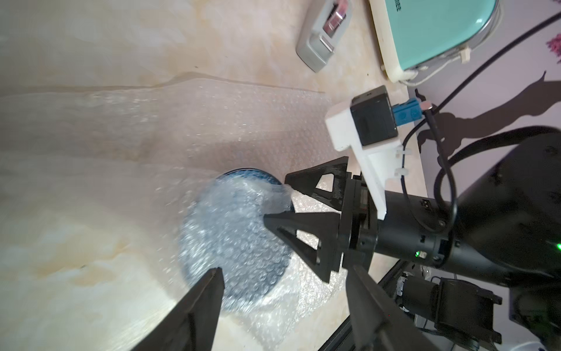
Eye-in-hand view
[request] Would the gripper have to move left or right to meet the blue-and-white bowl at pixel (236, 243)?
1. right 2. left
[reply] 2. left
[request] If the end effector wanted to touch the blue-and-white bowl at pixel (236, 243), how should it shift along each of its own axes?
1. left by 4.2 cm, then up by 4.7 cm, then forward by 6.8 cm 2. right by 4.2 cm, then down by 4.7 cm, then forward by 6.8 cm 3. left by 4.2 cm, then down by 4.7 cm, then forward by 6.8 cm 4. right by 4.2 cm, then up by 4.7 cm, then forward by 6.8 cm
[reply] 3. left by 4.2 cm, then down by 4.7 cm, then forward by 6.8 cm
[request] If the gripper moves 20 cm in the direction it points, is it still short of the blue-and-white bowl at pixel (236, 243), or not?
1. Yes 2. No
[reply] 2. No
